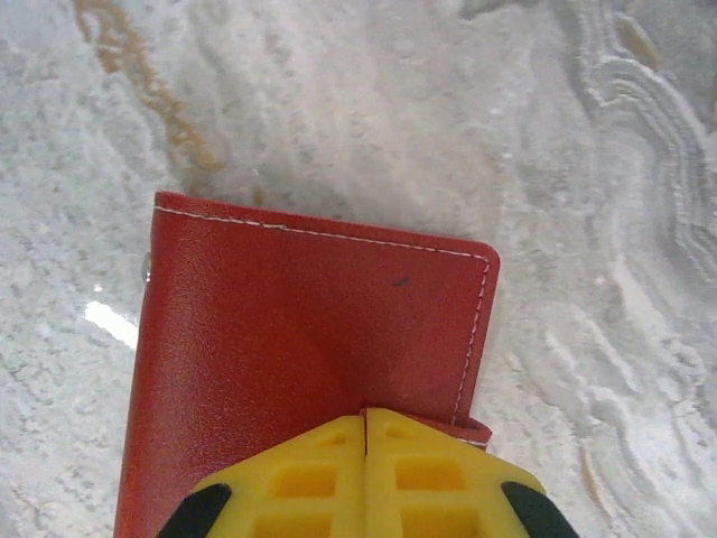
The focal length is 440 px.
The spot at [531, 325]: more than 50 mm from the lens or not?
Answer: Yes
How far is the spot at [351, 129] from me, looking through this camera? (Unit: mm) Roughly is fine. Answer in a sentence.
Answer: The distance between the lens and the spot at [351, 129] is 101 mm.
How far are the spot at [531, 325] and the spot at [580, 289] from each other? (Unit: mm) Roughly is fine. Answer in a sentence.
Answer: The segment joining the spot at [531, 325] and the spot at [580, 289] has a length of 16 mm.
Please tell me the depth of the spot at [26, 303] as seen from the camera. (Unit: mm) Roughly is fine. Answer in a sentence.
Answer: Seen from the camera, the spot at [26, 303] lies at a depth of 102 mm.
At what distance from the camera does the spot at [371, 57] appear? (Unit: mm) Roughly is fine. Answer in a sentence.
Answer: The camera sees the spot at [371, 57] at a depth of 99 mm.
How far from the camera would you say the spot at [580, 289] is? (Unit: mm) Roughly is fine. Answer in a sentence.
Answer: The camera's distance to the spot at [580, 289] comes out to 113 mm.
